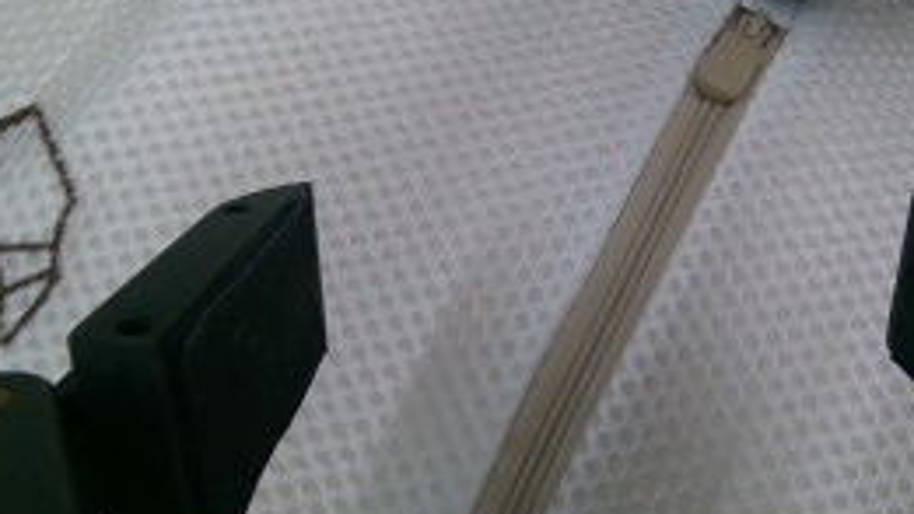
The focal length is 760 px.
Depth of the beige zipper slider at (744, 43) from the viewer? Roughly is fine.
16cm.

